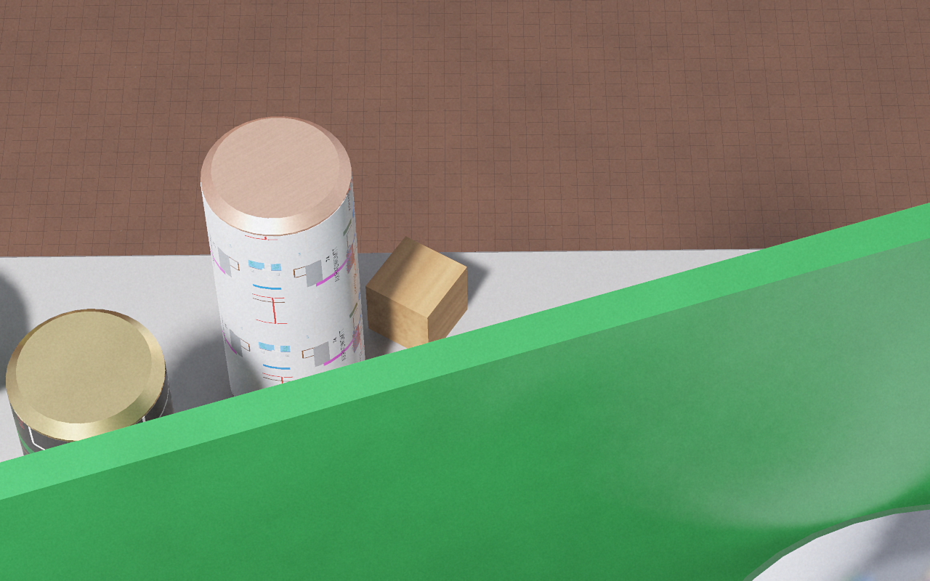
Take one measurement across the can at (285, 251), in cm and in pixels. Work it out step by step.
Physical size ≈ 5.2 cm
Edge pixels: (212, 262), (356, 241)
Size in pixels = √((356 - 212)² + (262 - 241)²) = 146 px
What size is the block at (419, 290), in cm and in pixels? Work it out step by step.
Physical size ≈ 3.9 cm
Edge pixels: (394, 340), (439, 253)
Size in pixels = √((439 - 394)² + (340 - 253)²) = 98 px
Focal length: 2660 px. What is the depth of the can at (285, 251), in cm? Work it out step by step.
Depth = focal length × physical size / size in pixels = 2660 × 5.2 / 146 = 94.7 cm
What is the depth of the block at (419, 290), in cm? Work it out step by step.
Depth = focal length × physical size / size in pixels = 2660 × 3.9 / 98 = 105.9 cm
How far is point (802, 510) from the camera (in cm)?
91.4
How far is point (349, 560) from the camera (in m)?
0.841
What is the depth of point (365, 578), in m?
0.854
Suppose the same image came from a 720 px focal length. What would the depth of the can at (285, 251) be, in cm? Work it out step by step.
Depth = focal length × physical size / size in pixels = 720 × 5.2 / 146 = 25.6 cm
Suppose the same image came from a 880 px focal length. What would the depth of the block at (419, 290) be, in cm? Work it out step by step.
Depth = focal length × physical size / size in pixels = 880 × 3.9 / 98 = 35.0 cm
